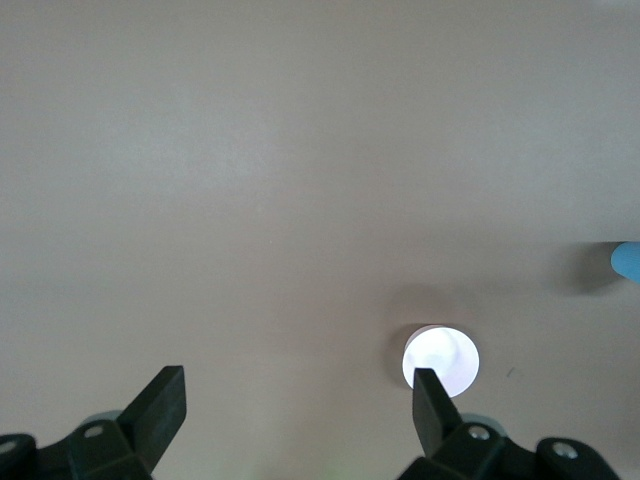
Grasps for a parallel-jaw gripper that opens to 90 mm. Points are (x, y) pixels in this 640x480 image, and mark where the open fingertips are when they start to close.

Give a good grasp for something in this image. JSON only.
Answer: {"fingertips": [[432, 369], [453, 321]]}

